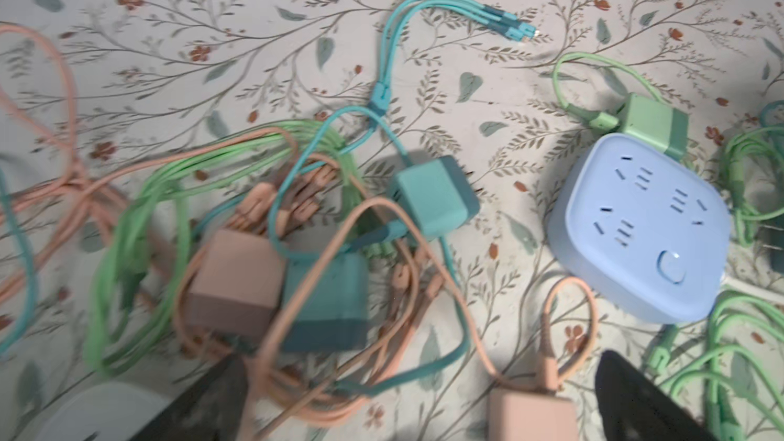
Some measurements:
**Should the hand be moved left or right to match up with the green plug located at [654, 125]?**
To line up with the green plug located at [654, 125], the gripper must shift right.

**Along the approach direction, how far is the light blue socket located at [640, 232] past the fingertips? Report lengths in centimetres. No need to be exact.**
The approach-axis offset between the TCP and the light blue socket located at [640, 232] is 11 centimetres.

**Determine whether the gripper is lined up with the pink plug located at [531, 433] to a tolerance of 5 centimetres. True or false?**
false

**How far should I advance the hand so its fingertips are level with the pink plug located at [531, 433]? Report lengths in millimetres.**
In the gripper's forward direction, the gap from the tips to the pink plug located at [531, 433] measures 39 millimetres.

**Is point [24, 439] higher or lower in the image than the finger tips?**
In the image, point [24, 439] appears lower than the finger tips.

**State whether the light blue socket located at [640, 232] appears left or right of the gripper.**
Compared with the jaws, the light blue socket located at [640, 232] is off to the right.

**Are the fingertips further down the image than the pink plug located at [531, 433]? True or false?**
False.

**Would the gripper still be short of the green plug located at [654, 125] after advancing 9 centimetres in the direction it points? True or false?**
true

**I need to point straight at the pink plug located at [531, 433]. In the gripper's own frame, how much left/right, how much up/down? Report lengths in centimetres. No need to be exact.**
To center the pink plug located at [531, 433] on the tool axis, the gripper moves 6 centimetres to the right and 10 centimetres down.

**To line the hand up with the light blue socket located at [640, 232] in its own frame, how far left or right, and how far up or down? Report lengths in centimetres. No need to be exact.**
Aligning the claw with the light blue socket located at [640, 232] in the gripper frame takes 14 centimetres to the right and 4 centimetres down.

